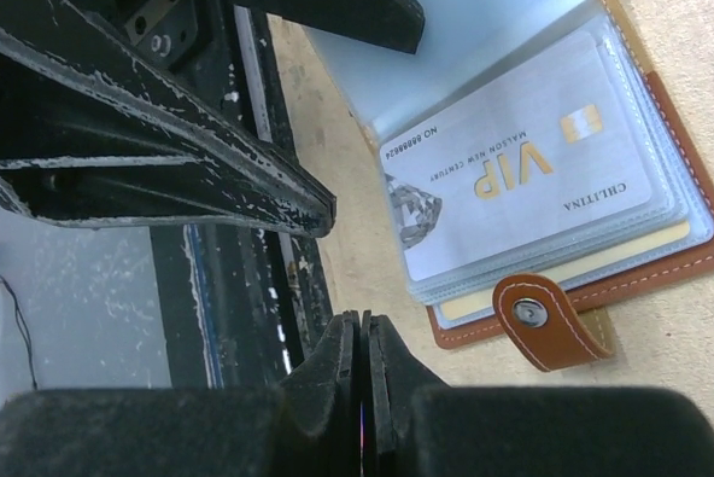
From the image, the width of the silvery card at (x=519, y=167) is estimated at 5 cm.
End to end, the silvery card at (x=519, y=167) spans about 9 cm.
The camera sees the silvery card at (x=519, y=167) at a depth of 17 cm.
